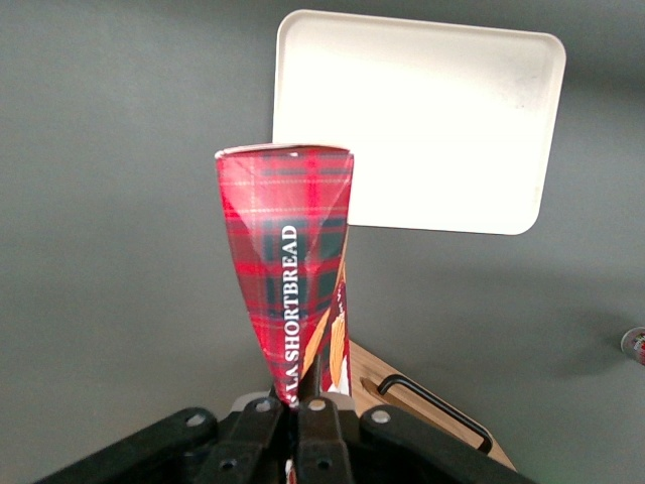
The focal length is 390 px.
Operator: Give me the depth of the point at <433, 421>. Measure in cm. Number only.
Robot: 49.0
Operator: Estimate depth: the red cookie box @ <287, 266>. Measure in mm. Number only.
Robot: 112
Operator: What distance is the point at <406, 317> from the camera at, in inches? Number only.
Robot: 22.9
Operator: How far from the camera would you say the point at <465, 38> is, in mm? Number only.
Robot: 503
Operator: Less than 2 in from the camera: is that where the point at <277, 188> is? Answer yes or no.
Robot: no
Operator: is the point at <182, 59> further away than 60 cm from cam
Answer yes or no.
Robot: no
